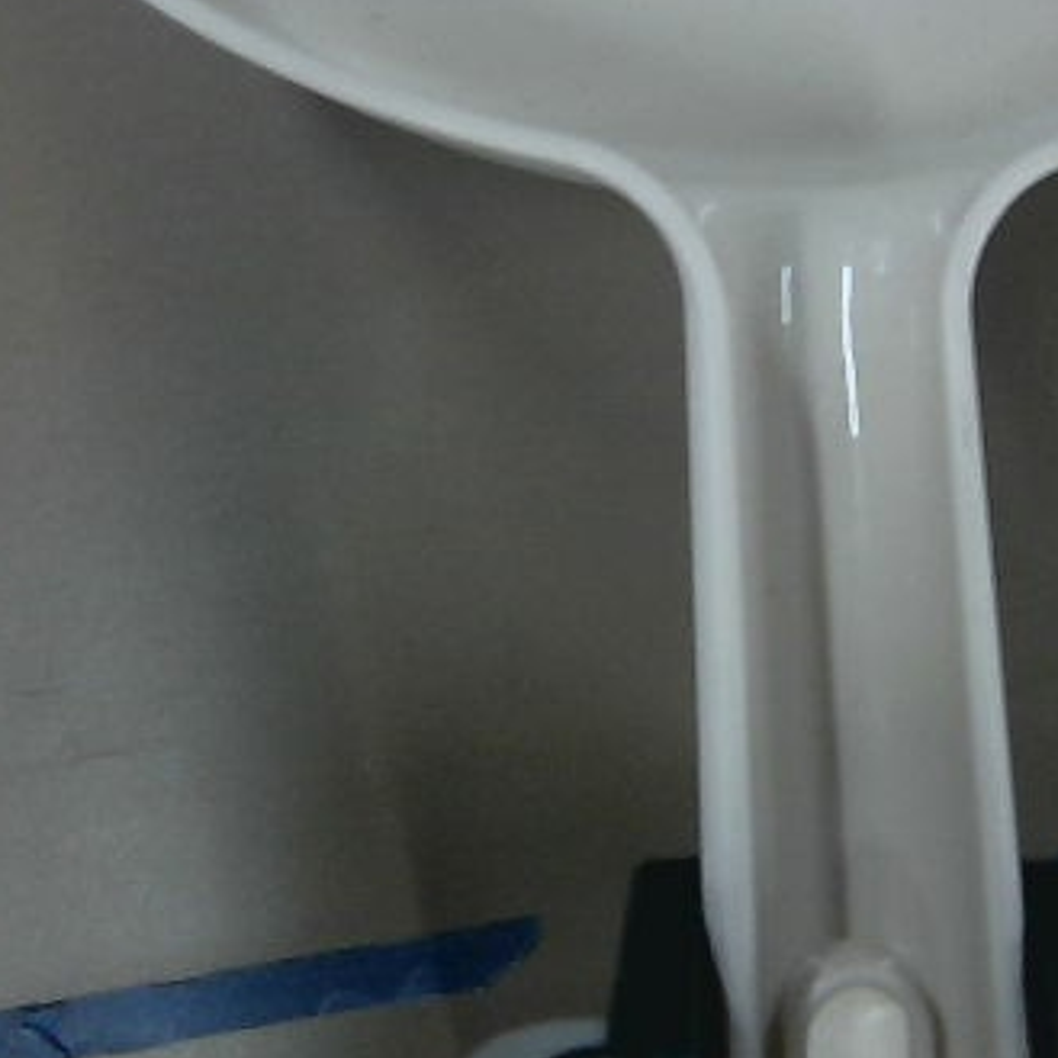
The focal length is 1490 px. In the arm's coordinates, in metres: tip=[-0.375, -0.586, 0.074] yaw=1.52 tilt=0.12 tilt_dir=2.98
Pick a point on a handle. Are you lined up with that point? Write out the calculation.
Handle: pixel (853, 734)
Going straight down, the gripper lands at: (854, 961)
Offset right in the image: about 0.001 m
Offset up in the image: about 0.023 m
Image right, in the arm's axes = (cos(yaw), sin(yaw)) = (cos(1.52), sin(1.52)) = (0.051, 0.999)
Image up, in the arm's axes = (-sin(yaw), cos(yaw)) = (-0.999, 0.051)
Move = offset right * image right + offset up * image up = 0.001 * (0.051, 0.999) + 0.023 * (-0.999, 0.051) = (-0.023, 0.002) m
Goal = tip + move = (-0.375, -0.586) + (-0.023, 0.002) = (-0.398, -0.584) m
Distance to move = sqrt((-0.023)^2 + 0.002^2) = 0.023 m
Lined up (within 0.02 m)? 0.023 >= 0.02, so no
